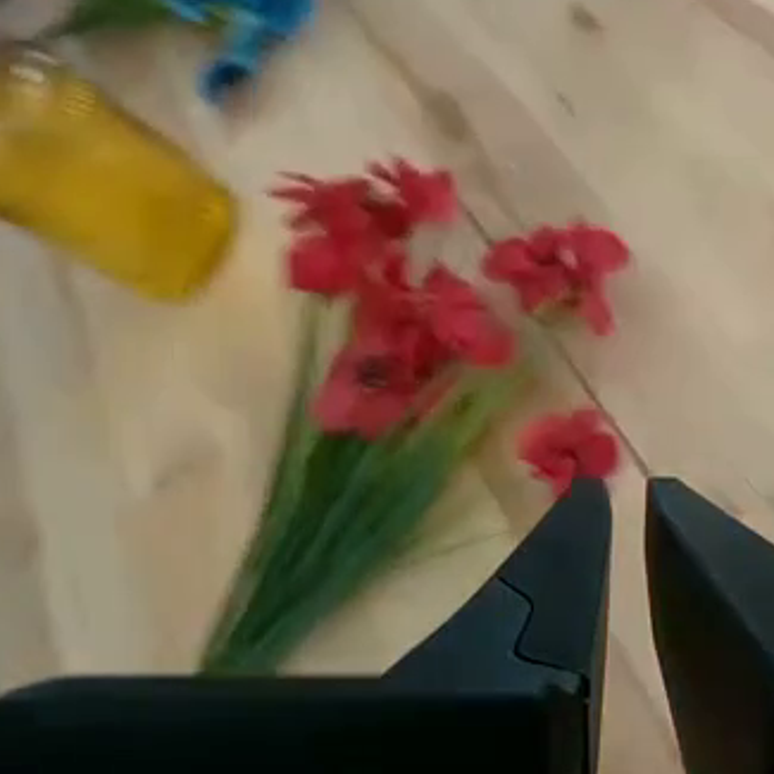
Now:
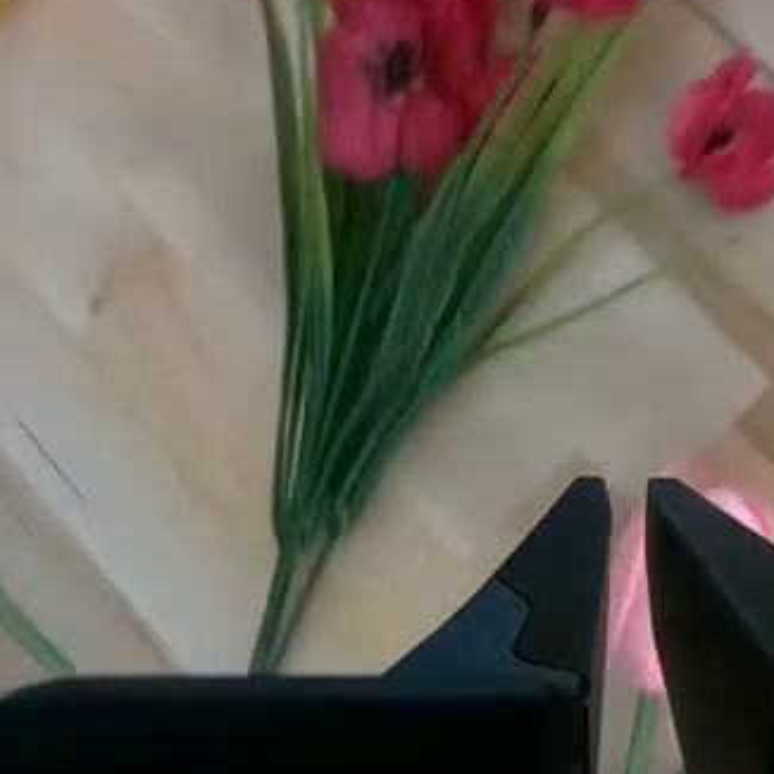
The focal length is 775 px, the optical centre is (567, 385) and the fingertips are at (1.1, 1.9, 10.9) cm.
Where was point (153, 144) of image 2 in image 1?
[235, 392]
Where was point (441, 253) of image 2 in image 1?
[376, 489]
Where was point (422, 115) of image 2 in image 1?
[381, 401]
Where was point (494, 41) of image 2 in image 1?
[438, 366]
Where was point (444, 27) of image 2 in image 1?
[402, 351]
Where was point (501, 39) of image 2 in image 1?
[437, 369]
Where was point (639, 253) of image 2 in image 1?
[503, 520]
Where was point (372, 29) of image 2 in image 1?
[366, 350]
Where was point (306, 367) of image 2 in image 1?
[268, 545]
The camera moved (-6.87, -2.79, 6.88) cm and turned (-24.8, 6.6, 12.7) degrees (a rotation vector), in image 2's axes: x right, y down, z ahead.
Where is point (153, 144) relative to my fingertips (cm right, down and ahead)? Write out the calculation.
Match in image 1: (235, 392)
Lens distortion: small
Corrected for the turn = (235, 392) rotated by (24.8, -6.6, -12.7) degrees = (63, 126)
Shift in x = 63 − 153 = -90 px
Pixels from centre = 63 − 567 = -504 px
Depth = (focal length × move right − pixels from centre × move ahead) ÷ shift = (775 × (-6.87) − (-504) × 6.88) ÷ (-90) = (-5324.25 − (-3467.52)) ÷ (-90) = -1856.73 ÷ (-90) = 20.6 cm
Right of the camera = (x − centre x) × depth ÷ focal length = (153 − 567) × 20.6 ÷ 775 = -11.0 cm
Down from the camera = (y − centre y) × depth ÷ focal length = (144 − 385) × 20.6 ÷ 775 = -6.4 cm
Offset = (right, down, depth) − fingertips = (-11.0, -6.4, 20.6) − (1.1, 1.9, 10.9) = (-12.1, -8.3, 9.7) cm
If I closed now, would that point be between the fingertips? no
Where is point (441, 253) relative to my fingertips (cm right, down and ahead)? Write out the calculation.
Match in image 1: (376, 489)
Lens distortion: small
Corrected for the turn = (376, 489) rotated by (24.8, -6.6, -12.7) degrees = (262, 200)
Shift in x = 262 − 441 = -179 px
Pixels from centre = 262 − 567 = -305 px
Depth = (focal length × move right − pixels from centre × move ahead) ÷ shift = (775 × (-6.87) − (-305) × 6.88) ÷ (-179) = (-5324.25 − (-2098.4)) ÷ (-179) = -3225.85 ÷ (-179) = 18.0 cm
Right of the camera = (x − centre x) × depth ÷ focal length = (441 − 567) × 18.0 ÷ 775 = -2.9 cm
Down from the camera = (y − centre y) × depth ÷ focal length = (253 − 385) × 18.0 ÷ 775 = -3.1 cm
Offset = (right, down, depth) − fingertips = (-2.9, -3.1, 18.0) − (1.1, 1.9, 10.9) = (-4.0, -5.0, 7.1) cm
If I closed now, would that point be between the fingertips? no
